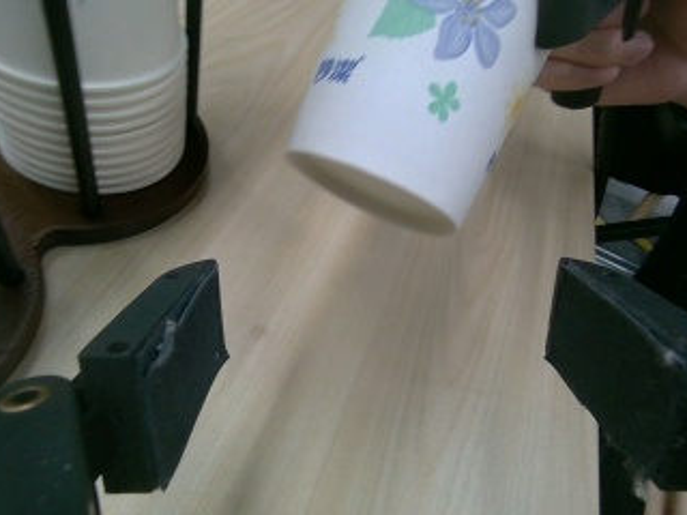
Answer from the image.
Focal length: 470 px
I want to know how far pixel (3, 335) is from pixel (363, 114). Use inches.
About 5.3 inches, straight-line.
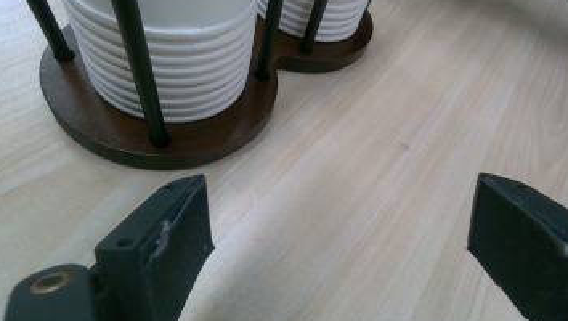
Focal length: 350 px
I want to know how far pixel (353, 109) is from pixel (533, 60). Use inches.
About 7.9 inches, straight-line.
